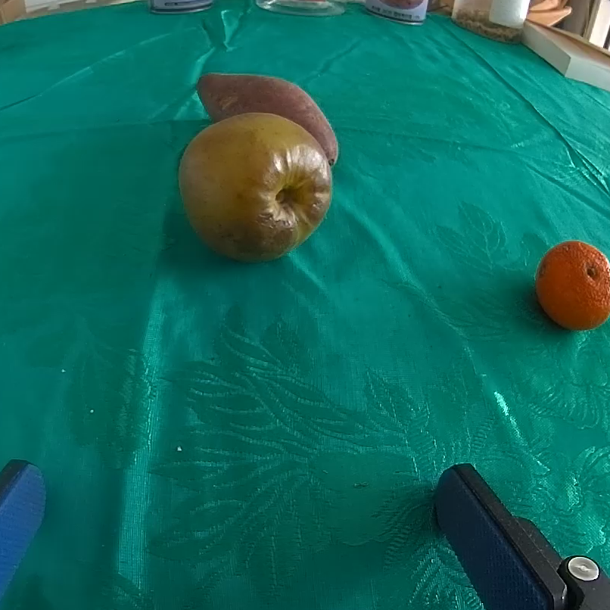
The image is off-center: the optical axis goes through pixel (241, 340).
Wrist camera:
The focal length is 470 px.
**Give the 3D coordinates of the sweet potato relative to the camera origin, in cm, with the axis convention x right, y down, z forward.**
(-0.4, -9.8, 17.4)

